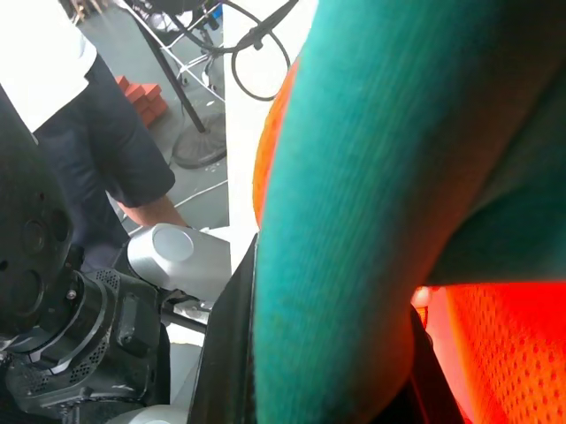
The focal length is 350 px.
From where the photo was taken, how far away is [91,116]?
646mm

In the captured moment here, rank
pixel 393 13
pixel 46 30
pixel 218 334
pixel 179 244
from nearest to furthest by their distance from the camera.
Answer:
1. pixel 393 13
2. pixel 218 334
3. pixel 179 244
4. pixel 46 30

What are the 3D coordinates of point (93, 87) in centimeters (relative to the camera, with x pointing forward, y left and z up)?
(63.3, 33.9, 23.0)

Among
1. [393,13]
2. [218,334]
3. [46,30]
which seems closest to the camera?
[393,13]

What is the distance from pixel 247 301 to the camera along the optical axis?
2.61 inches

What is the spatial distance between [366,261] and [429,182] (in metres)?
0.01

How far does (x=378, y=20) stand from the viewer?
1.73 inches

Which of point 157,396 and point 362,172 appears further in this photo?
point 157,396

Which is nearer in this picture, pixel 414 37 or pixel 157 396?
pixel 414 37

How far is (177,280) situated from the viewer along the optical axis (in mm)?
395

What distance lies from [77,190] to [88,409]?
44.1cm

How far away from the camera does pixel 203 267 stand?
41.6 centimetres

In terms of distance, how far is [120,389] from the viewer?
287 mm

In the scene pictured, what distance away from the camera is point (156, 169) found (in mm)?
842

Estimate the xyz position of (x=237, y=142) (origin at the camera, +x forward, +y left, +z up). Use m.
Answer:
(0.364, 0.043, 0.072)

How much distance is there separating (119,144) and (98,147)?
0.04 metres

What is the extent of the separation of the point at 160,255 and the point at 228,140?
151 millimetres

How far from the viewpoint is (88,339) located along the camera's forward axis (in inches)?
10.69

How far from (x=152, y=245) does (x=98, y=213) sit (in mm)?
341

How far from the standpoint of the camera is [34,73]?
1.737ft

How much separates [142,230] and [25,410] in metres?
0.20

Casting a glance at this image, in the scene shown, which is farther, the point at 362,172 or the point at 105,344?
the point at 105,344

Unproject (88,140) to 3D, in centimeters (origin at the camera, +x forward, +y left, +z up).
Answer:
(65.0, 35.6, 13.6)
